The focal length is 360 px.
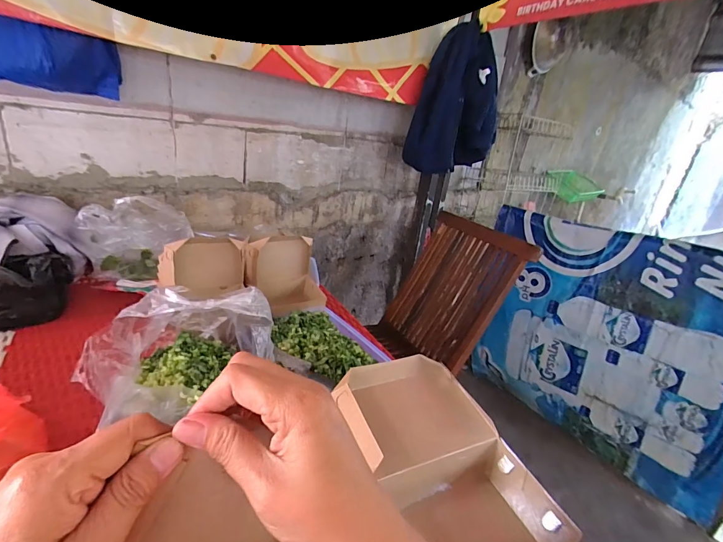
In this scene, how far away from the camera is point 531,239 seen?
5.048 ft

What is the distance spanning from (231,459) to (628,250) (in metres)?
1.486

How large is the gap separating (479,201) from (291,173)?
0.984m

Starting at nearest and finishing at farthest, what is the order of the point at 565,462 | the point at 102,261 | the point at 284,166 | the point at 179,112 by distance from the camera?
the point at 102,261 < the point at 179,112 < the point at 284,166 < the point at 565,462

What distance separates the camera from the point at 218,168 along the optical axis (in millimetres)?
1179

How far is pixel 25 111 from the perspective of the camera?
2.876ft

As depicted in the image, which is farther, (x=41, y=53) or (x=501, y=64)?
(x=501, y=64)

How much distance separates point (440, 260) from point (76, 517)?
1.297 meters

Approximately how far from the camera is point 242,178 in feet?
4.041

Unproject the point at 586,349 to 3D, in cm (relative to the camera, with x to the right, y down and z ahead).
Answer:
(87.1, 30.5, 145.1)

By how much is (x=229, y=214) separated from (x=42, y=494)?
116.7cm

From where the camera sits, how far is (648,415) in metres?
1.384

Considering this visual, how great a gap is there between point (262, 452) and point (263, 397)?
2.9 centimetres

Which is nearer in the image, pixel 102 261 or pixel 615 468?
pixel 102 261

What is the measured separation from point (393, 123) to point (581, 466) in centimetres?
151.0

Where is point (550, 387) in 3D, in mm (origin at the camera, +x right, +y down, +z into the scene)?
(810, 499, 1599)

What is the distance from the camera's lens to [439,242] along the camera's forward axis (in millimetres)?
1393

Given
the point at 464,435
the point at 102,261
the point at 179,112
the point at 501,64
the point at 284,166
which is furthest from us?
the point at 501,64

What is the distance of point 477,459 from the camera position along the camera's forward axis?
0.425 m

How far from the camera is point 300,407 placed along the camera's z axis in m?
0.179

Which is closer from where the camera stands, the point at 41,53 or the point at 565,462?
the point at 41,53

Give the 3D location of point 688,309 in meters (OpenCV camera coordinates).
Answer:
(1.034, 0.120, 1.192)

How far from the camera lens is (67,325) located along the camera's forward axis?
655 mm
